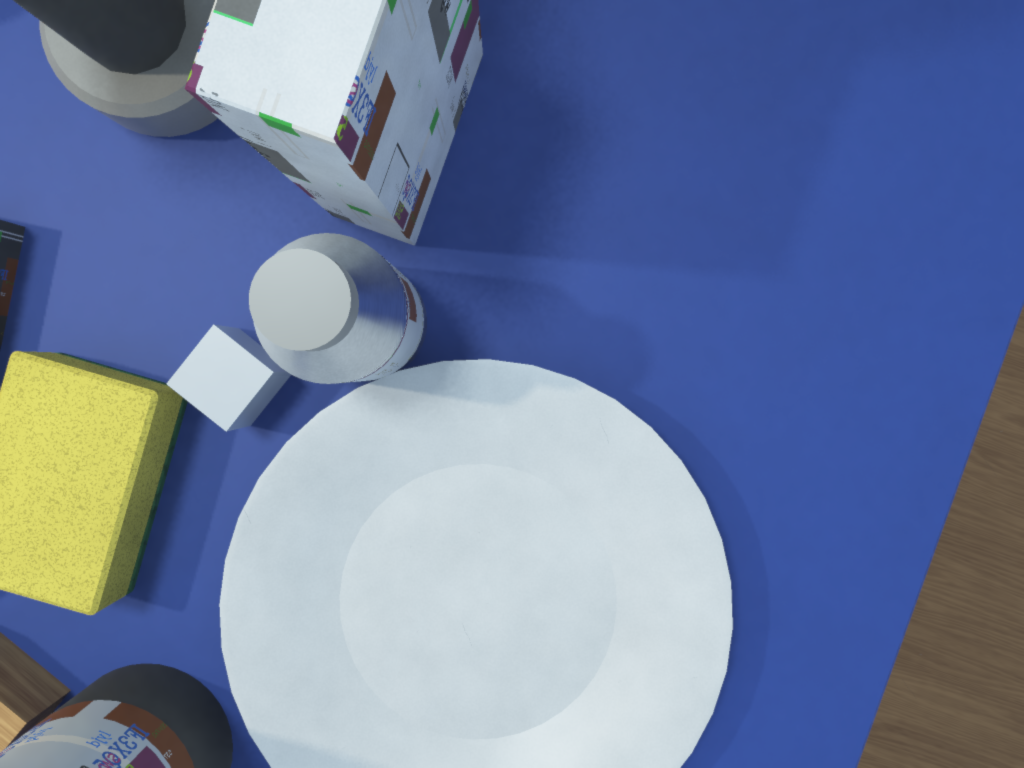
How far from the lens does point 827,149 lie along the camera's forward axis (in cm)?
35.7

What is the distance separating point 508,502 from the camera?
35.5 centimetres

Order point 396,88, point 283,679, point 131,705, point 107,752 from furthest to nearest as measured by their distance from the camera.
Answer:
point 283,679 → point 131,705 → point 107,752 → point 396,88

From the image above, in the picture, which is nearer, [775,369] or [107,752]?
[107,752]

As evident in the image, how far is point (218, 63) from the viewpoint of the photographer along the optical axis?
0.19 metres

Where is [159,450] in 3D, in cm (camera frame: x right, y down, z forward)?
(-14.8, 2.8, 34.1)

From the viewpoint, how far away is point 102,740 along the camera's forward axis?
29.2 cm

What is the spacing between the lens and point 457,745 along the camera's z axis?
35.6 cm

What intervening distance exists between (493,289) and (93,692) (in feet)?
0.77

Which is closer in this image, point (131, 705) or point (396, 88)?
point (396, 88)

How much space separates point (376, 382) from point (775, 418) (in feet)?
0.57

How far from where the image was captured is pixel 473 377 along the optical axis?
337 mm

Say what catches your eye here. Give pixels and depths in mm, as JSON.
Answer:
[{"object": "plate", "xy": [476, 582], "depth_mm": 356}, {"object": "box", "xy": [345, 96], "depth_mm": 193}]

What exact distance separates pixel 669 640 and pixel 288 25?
0.28 m

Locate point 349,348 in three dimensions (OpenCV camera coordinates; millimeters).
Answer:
(-52, -11, 260)

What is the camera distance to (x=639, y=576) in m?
0.35

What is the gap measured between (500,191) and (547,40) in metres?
0.07

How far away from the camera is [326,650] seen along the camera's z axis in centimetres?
35.3
